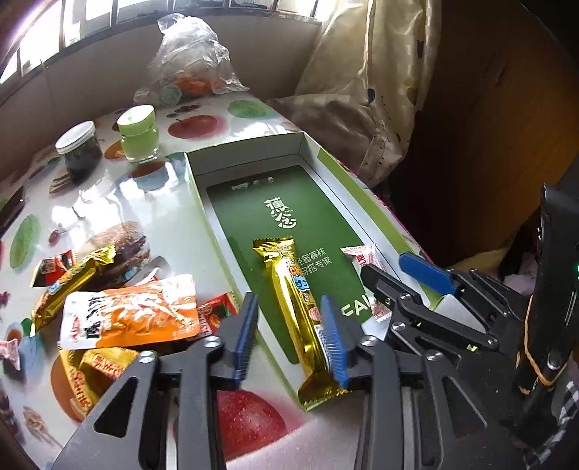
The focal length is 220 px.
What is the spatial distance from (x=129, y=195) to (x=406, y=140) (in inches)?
25.41

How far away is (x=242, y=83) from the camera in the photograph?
1.630ft

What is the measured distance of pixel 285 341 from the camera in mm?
153

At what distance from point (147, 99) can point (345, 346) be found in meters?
0.501

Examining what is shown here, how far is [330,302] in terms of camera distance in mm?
106

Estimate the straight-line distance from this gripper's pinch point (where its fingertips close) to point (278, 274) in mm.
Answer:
31

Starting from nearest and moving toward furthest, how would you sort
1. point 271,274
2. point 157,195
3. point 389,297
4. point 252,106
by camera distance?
point 389,297
point 271,274
point 157,195
point 252,106

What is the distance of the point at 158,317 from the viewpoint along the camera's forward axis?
12.5cm

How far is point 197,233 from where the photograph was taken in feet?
0.635

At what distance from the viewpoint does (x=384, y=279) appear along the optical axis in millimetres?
139

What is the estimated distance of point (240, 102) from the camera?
1.188 ft

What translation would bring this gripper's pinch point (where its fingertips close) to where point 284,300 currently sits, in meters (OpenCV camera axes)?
(-0.002, 0.004, 0.016)

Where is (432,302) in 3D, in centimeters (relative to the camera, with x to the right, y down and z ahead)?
(12.8, 5.3, 16.2)

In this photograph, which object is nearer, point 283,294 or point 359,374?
point 359,374

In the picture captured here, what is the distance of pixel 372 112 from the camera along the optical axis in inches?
18.97

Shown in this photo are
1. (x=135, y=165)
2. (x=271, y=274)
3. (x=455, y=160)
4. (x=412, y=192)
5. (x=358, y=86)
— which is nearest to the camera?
(x=271, y=274)

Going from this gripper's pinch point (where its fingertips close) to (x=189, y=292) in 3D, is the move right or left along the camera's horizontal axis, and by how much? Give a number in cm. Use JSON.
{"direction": "left", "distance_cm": 7.0}

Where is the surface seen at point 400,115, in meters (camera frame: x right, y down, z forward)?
(0.298, -0.340, 0.466)

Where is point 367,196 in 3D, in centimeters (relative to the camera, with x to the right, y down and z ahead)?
(7.8, -4.5, 20.6)

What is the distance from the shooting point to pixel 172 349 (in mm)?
126

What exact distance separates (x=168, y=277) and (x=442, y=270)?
0.213 m

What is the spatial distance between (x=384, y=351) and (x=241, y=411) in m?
0.116

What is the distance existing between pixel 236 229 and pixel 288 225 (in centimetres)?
4.9

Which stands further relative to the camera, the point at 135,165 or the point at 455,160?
the point at 455,160

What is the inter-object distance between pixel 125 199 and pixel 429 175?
3.097ft

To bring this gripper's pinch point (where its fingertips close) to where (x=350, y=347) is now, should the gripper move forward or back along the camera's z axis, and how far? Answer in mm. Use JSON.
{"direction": "back", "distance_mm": 57}

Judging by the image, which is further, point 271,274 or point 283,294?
point 271,274
